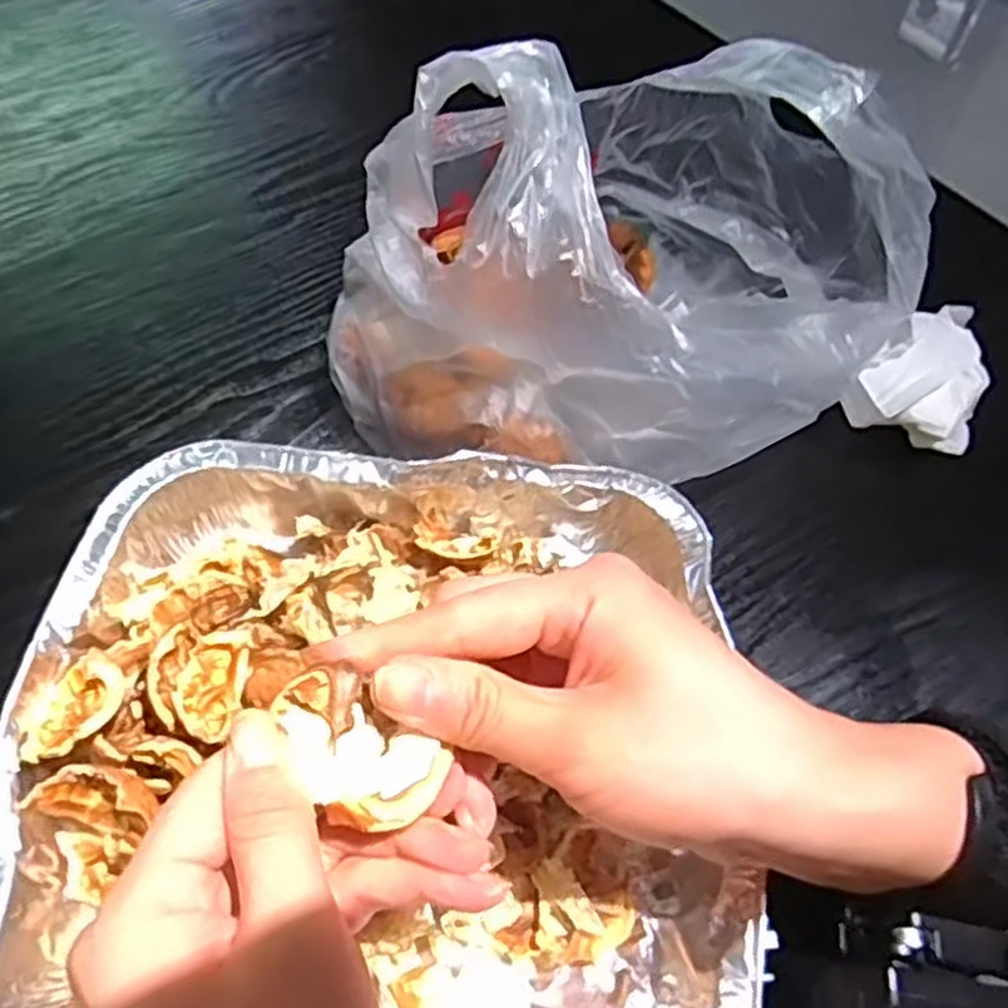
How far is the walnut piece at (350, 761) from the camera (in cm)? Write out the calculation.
Endpoints: (276, 696), (423, 815)
Actual span: about 4.8 cm
Span in the image = sqrt((423 - 276)^2 + (815 - 696)^2) = 189 px
Focal length: about 860 px
Depth = focal length * actual span / span in the image = 860 * 4.8 / 189 = 21.8 cm
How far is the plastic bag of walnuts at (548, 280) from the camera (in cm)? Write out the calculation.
Endpoints: (342, 261), (926, 261)
Actual span: about 22.7 cm
Span in the image = 926 - 342 = 584 px
Depth = focal length * actual span / span in the image = 860 * 22.7 / 584 = 33.4 cm
